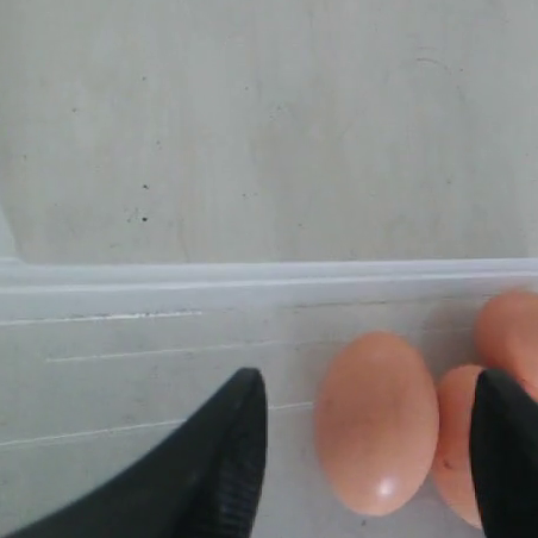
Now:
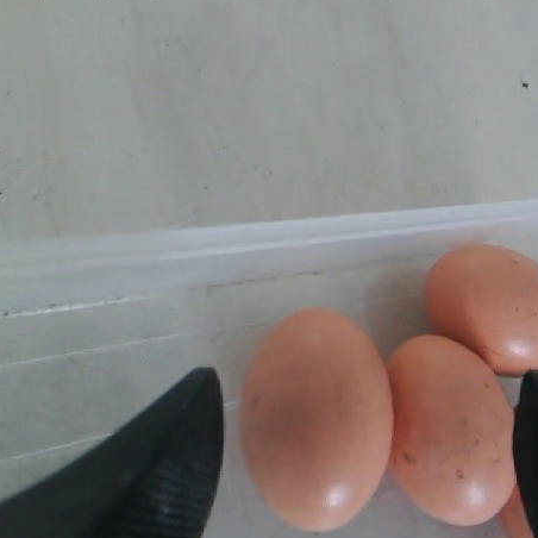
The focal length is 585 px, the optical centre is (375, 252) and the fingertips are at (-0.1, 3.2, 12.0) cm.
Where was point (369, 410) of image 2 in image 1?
[418, 419]
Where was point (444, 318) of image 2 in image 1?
[489, 352]
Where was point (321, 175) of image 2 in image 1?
[394, 220]
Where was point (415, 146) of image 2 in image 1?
[477, 200]
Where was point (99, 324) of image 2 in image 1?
[211, 328]
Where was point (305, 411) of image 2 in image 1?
[366, 415]
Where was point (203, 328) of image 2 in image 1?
[291, 339]
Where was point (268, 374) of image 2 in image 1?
[341, 381]
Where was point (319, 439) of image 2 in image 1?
[376, 439]
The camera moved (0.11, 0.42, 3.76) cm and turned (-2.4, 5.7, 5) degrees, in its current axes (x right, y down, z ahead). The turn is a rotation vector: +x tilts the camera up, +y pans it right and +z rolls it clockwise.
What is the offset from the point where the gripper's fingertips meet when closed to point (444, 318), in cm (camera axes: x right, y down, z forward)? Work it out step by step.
Same point in image 1: (489, 352)
Lens distortion: small
With the camera's turn undone = (489, 352) rotated by (2.4, -5.7, -5) degrees = (436, 318)
Parallax in x = 436 - 444 = -8 px, too small to triangulate
Depth ≈ 18.8 cm
Right of the camera = (x - centre x) * depth / focal length = (444 - 375) * 18.8 / 585 = 2.2 cm
Down from the camera = (y - centre y) * depth / focal length = (318 - 252) * 18.8 / 585 = 2.1 cm
From the fingertips = (right, down, depth) - fingertips = (2.2, 2.1, 18.8) - (-0.1, 3.2, 12.0) = (2.3, -1.1, 6.8) cm
Between the fingers? no
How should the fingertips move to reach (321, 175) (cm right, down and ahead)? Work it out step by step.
Same point in image 1: (394, 220)
Lens distortion: small
With the camera's turn undone = (394, 220) rotated by (2.4, -5.7, -5) degrees = (332, 196)
Parallax in y = 196 - 175 = 21 px
Pixels from centre = 196 - 252 = -56 px
Depth = (focal length * move down - pixels from centre * move ahead) / parallax = (585 * 0.42 - (-56) * 3.76) / 21 = (245.7 - (-210.56)) / 21 = 456.26 / 21 = 21.7 cm
Right of the camera = (x - centre x) * depth / focal length = (321 - 375) * 21.7 / 585 = -2.0 cm
Down from the camera = (y - centre y) * depth / focal length = (175 - 252) * 21.7 / 585 = -2.9 cm
From the fingertips = (right, down, depth) - fingertips = (-2.0, -2.9, 21.7) - (-0.1, 3.2, 12.0) = (-1.9, -6.1, 9.7) cm
Between the fingers? no
